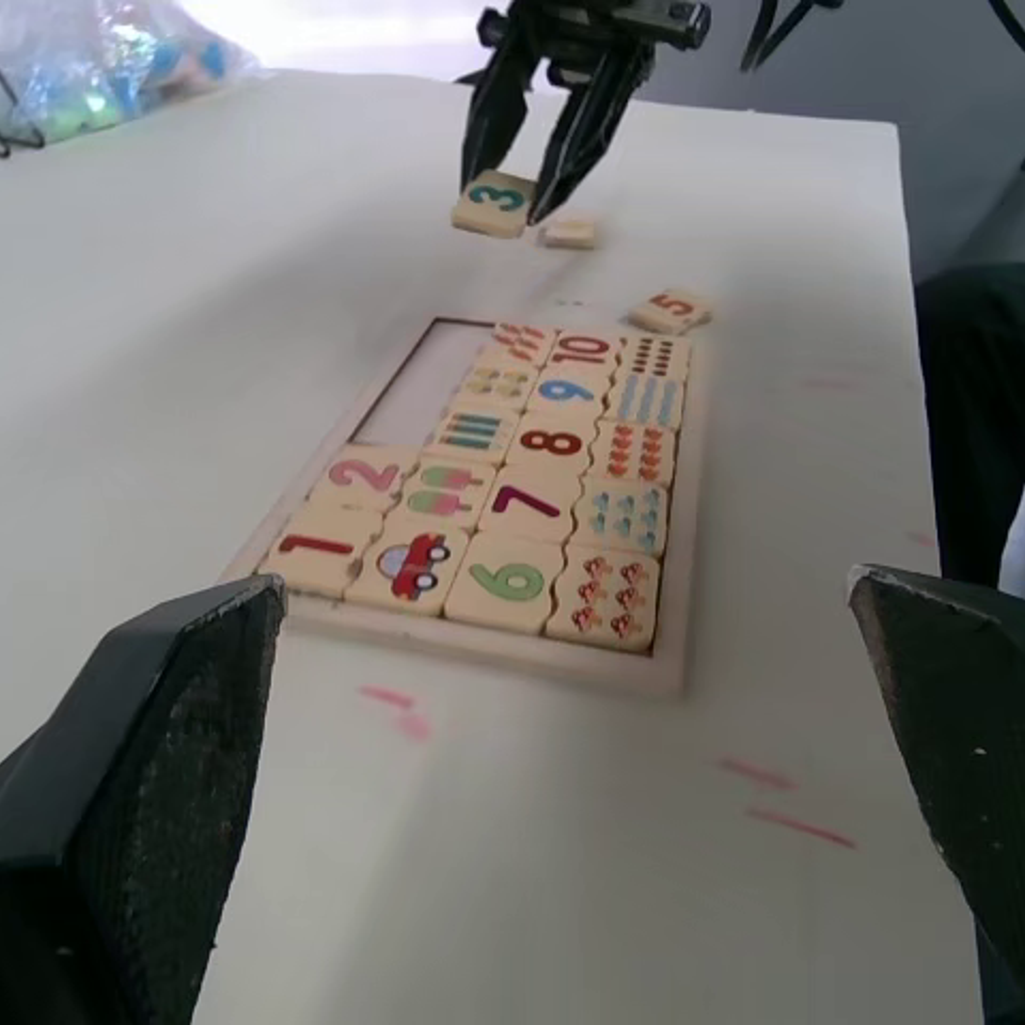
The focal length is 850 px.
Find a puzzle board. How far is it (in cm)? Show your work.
Pixel: (498, 507)
Opposite edges: (312, 460), (694, 520)
Span in pixels = √((694 − 312)² + (520 − 460)²) = 387 px
Real span ≈ 12.8 cm
Distance = focal length × real span / span in pixels = 850 × 12.8 / 387 = 28.1 cm
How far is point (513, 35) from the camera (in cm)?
36.2
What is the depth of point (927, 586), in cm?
8.9
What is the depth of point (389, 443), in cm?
29.9
